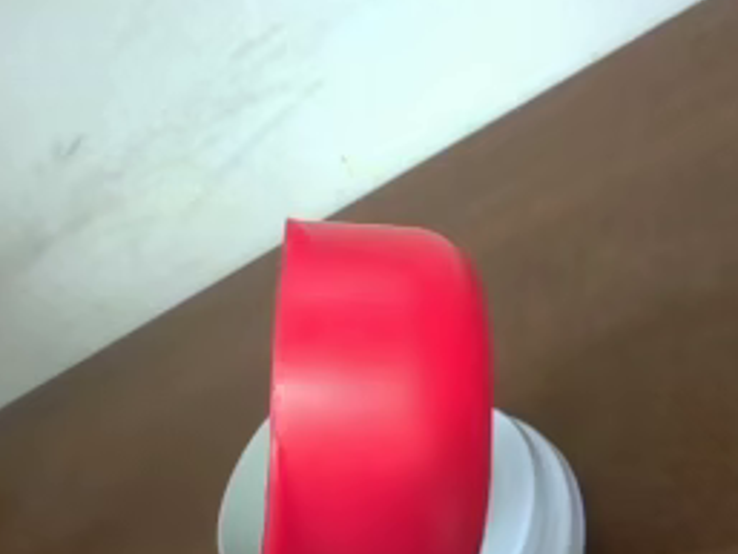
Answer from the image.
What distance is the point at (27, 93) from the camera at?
It's about 73.5 cm away.
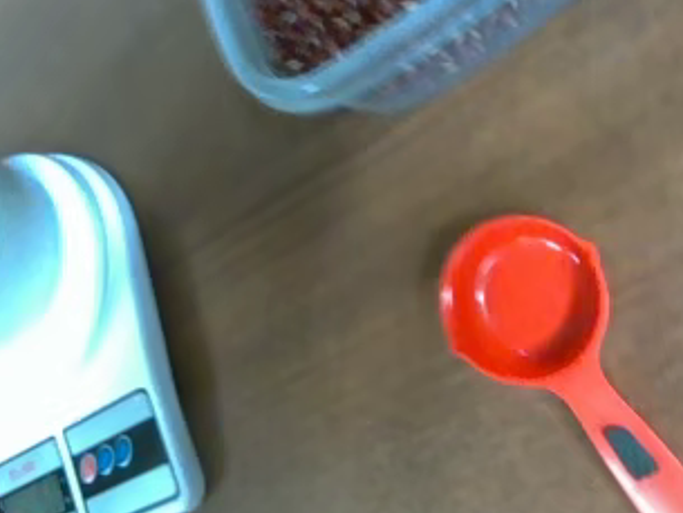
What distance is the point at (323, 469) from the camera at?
It's about 32.2 cm away.
